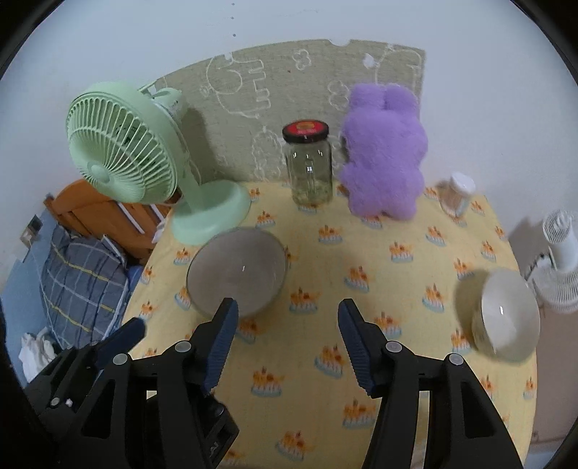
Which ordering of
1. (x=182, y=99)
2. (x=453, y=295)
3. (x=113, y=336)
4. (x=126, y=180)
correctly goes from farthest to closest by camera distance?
(x=182, y=99) > (x=453, y=295) > (x=126, y=180) > (x=113, y=336)

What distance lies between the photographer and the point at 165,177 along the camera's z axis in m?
0.239

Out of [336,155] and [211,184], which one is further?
[211,184]

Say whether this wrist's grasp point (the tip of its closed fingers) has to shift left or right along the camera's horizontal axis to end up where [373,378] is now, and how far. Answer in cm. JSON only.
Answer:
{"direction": "right", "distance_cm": 2.9}

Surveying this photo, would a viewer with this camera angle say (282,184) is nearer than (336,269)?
No

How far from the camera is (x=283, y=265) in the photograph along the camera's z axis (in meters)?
0.247

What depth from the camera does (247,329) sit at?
0.273 metres

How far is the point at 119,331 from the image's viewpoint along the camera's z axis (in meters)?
0.119

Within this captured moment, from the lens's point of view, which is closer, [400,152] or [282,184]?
[400,152]

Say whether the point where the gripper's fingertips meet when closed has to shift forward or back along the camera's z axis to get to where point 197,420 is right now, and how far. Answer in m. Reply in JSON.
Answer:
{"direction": "back", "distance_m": 0.084}

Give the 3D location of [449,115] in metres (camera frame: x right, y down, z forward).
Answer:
(0.290, -0.235, 0.266)

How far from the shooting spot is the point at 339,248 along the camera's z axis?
12.97 inches

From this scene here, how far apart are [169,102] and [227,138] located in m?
0.155

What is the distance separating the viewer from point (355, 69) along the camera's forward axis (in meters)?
0.254

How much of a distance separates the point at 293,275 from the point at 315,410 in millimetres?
185

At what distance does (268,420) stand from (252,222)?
1.023ft

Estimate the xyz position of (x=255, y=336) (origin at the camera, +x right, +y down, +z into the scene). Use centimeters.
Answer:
(-4.0, 11.4, 26.6)

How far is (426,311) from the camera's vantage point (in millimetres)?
246

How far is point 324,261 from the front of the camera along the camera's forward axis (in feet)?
1.046

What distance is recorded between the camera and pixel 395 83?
25.5cm

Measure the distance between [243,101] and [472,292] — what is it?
49.0 cm

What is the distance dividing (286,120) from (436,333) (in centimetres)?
41.1

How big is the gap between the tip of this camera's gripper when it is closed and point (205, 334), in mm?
58

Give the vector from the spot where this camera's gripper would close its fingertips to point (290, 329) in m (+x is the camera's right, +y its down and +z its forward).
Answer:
(0.003, 0.067, 0.137)

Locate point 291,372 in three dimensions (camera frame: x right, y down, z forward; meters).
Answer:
(0.005, 0.148, 0.232)

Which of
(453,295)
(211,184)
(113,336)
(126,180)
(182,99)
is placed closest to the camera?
(113,336)

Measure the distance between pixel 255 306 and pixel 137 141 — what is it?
22.1cm
